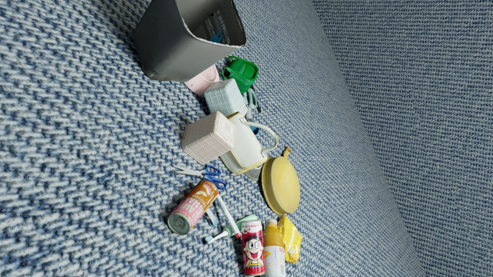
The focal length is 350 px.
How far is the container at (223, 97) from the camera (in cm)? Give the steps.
Endpoints: (204, 97), (242, 97)
Physical size ~ 11.3 cm
Size in pixels = 242 - 204 = 38 px
Depth = focal length * physical size / size in pixels = 350 * 11.3 / 38 = 104.1 cm
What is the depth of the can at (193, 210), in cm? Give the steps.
Endpoints: (213, 183), (172, 231)
Physical size ~ 14.3 cm
Size in pixels = sqrt((213 - 172)**2 + (231 - 183)**2) = 63 px
Depth = focal length * physical size / size in pixels = 350 * 14.3 / 63 = 79.4 cm
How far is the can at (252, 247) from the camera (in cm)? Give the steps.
Endpoints: (251, 220), (254, 275)
Physical size ~ 14.2 cm
Size in pixels = sqrt((254 - 251)**2 + (275 - 220)**2) = 55 px
Depth = focal length * physical size / size in pixels = 350 * 14.2 / 55 = 90.4 cm
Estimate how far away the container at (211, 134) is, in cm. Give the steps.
Endpoints: (183, 151), (233, 124)
Physical size ~ 14.5 cm
Size in pixels = sqrt((233 - 183)**2 + (151 - 124)**2) = 57 px
Depth = focal length * physical size / size in pixels = 350 * 14.5 / 57 = 89.0 cm
